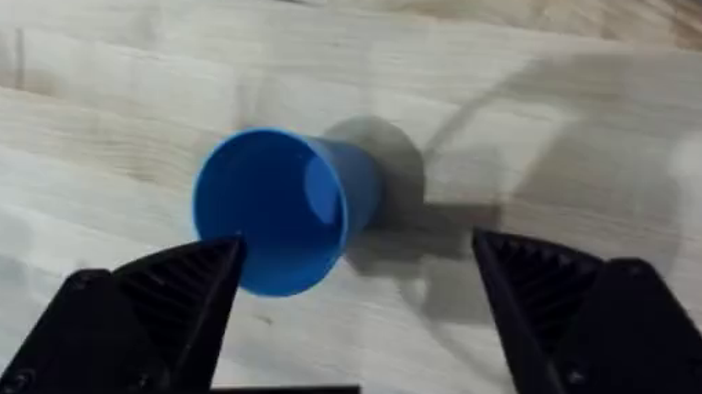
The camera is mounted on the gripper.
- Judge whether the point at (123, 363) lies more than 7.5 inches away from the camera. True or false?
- false
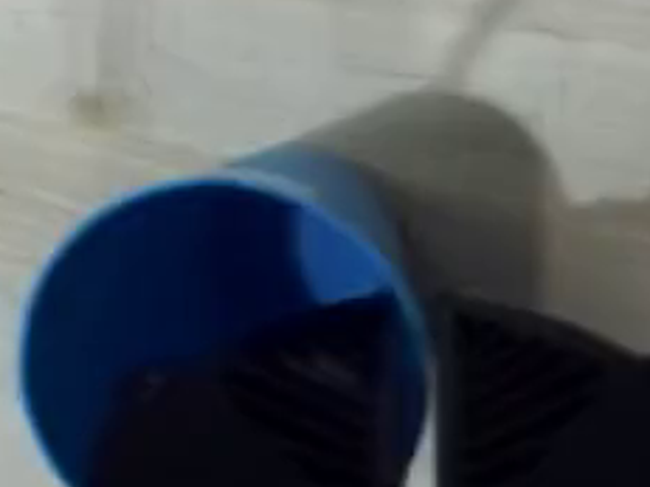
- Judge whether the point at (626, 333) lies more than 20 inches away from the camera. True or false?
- false
